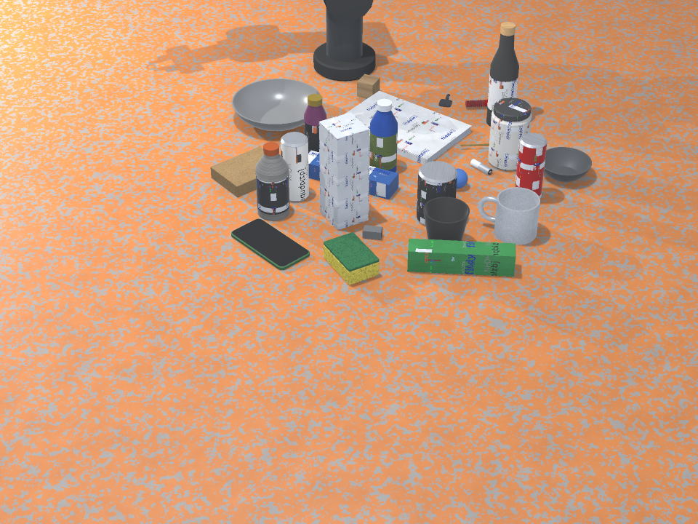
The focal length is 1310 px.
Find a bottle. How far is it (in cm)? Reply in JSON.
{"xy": [384, 137], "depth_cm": 260.6}
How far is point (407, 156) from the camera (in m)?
2.714
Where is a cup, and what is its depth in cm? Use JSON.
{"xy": [446, 218], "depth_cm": 248.0}
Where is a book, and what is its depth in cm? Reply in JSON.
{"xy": [416, 127], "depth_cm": 278.3}
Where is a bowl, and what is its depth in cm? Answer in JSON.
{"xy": [566, 164], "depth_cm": 268.6}
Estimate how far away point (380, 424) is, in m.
2.089
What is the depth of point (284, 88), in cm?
289.1
